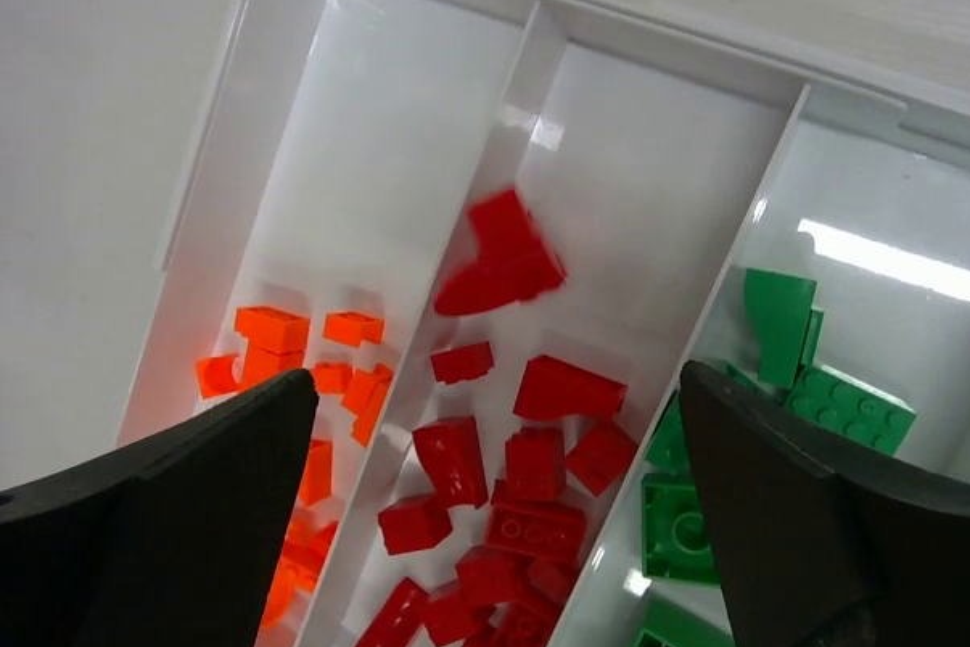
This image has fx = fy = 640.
(1) If the gripper moves 20cm in the direction it points, is it still short of the white tray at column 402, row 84, or not? True or false?
Solution: false
(2) Which way is the white tray, left or right of the gripper jaws?
Solution: left
